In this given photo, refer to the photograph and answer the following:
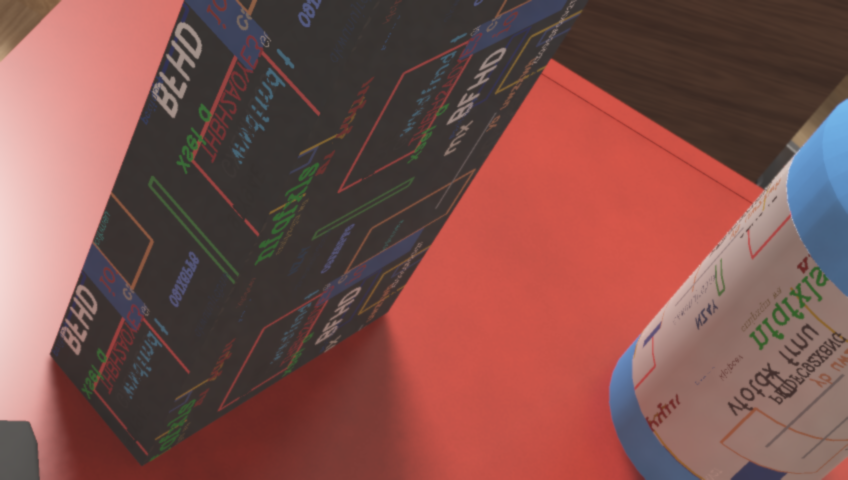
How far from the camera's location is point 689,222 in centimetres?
54.3

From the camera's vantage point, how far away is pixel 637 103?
1.18 meters

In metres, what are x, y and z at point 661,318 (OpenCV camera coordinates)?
(0.068, 0.022, 0.467)

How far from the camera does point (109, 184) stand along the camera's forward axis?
462mm

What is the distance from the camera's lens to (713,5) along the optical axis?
1.10 m

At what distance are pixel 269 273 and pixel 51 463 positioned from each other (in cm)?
8.5

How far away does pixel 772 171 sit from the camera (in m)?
1.75

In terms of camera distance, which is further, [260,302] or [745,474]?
[745,474]

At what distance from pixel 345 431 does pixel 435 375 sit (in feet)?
0.12

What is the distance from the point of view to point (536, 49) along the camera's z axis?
0.38 m

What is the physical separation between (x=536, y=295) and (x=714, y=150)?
2.447 ft

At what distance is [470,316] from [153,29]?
132 mm

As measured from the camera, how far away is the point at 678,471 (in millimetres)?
461

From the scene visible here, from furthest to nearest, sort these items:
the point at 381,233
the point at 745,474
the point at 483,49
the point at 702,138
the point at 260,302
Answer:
the point at 702,138, the point at 745,474, the point at 381,233, the point at 260,302, the point at 483,49

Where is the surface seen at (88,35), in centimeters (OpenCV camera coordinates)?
(-10.1, -6.1, 49.2)

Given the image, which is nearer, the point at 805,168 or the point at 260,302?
the point at 260,302

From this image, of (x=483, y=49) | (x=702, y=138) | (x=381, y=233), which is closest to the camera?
(x=483, y=49)

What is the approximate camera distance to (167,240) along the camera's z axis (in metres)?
0.36

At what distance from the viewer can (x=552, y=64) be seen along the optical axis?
0.56 metres

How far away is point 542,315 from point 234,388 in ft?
0.38

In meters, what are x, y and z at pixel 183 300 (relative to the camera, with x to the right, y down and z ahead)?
(-0.054, 0.014, 0.368)

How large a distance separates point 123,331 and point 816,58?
83.8 centimetres
